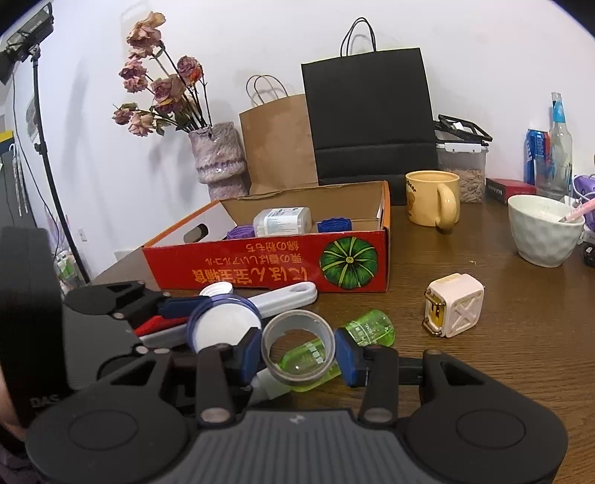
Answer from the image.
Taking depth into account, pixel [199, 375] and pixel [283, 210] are 41 cm apart.
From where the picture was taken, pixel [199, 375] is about 7 cm away.
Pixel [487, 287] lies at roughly 25 cm from the camera.
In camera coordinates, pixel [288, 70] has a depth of 56 cm.
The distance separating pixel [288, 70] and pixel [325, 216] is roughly 42 cm.
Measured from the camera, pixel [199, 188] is 85 cm away.
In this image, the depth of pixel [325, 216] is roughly 49 cm.
